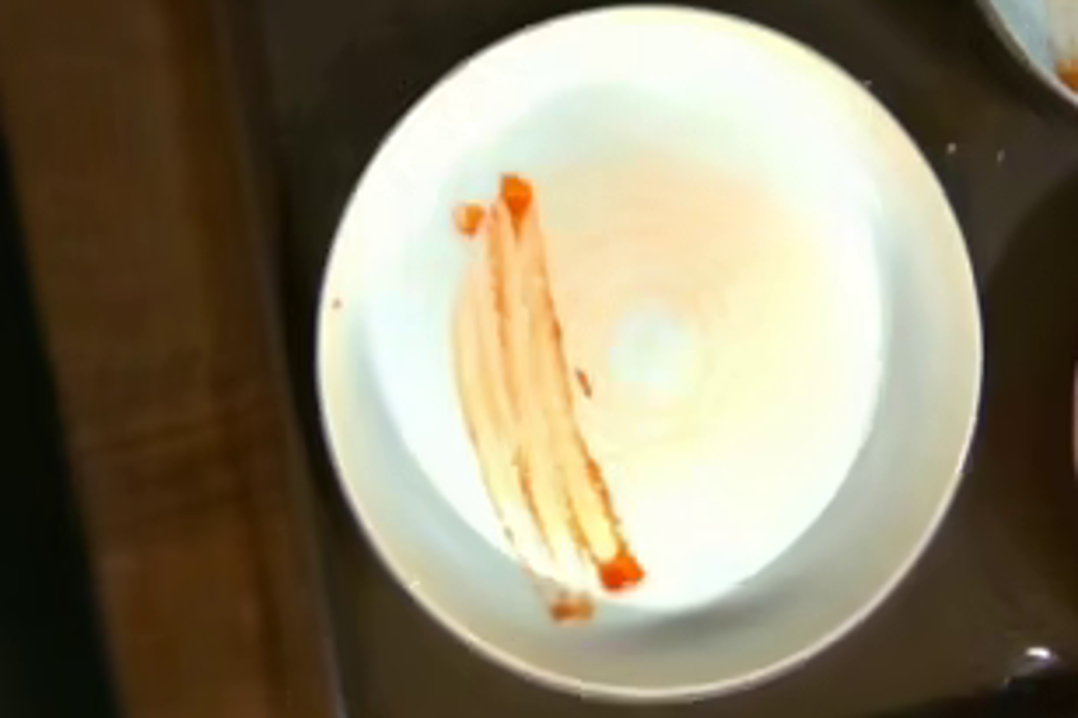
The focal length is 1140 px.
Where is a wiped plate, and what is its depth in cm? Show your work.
Location: (652, 348)
Endpoints: (649, 8), (649, 698)
Apparent size = 698 - 8 = 690 px
True size ≈ 19.0 cm
Distance from the camera = focal length × true size / apparent size = 1140 × 19.0 / 690 = 31.4 cm
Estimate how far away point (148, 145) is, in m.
0.307
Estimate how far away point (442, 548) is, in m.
0.314
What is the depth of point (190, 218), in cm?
30.8
